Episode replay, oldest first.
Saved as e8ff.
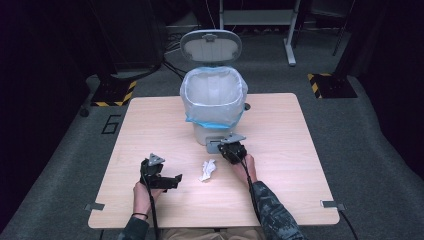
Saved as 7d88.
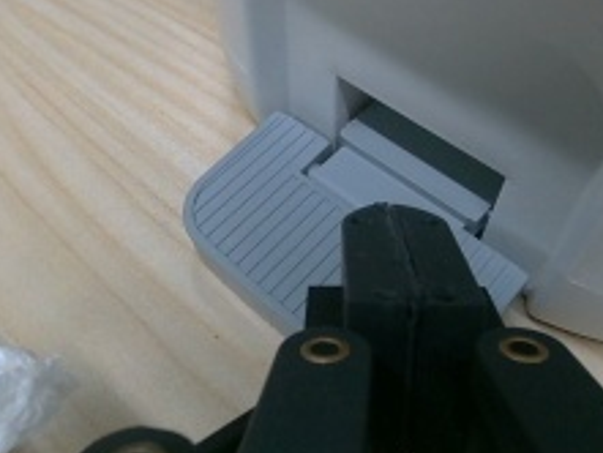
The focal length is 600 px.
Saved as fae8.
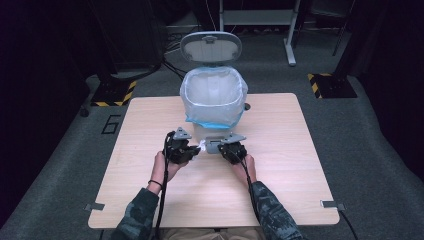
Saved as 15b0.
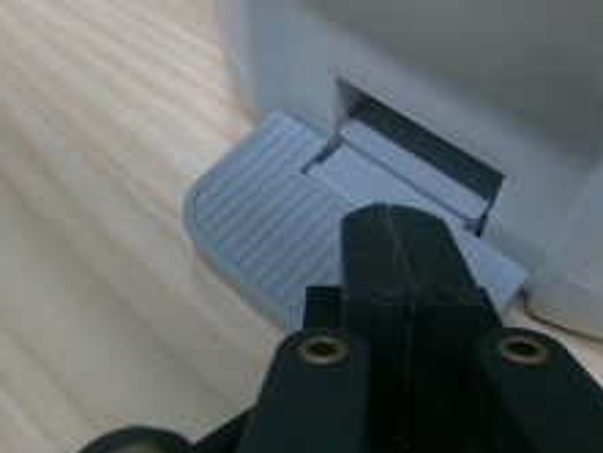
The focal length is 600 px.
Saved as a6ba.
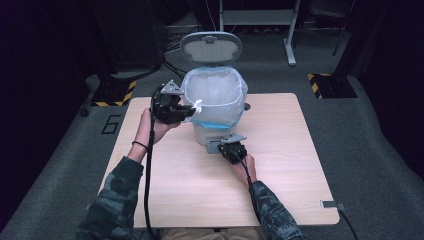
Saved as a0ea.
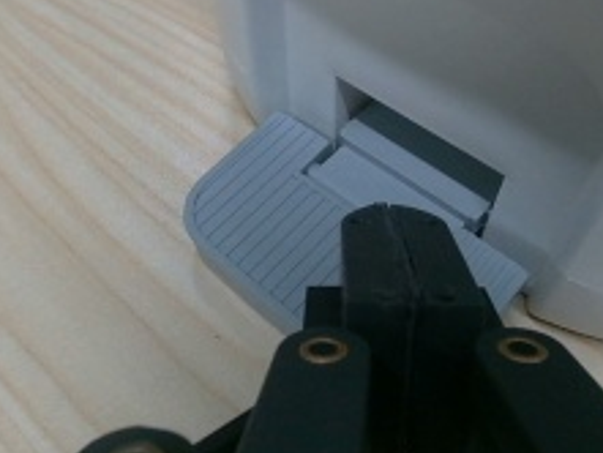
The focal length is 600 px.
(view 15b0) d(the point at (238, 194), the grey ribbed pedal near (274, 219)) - 1 cm
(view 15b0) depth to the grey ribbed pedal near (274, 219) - 13 cm
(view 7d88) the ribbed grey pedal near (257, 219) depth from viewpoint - 13 cm
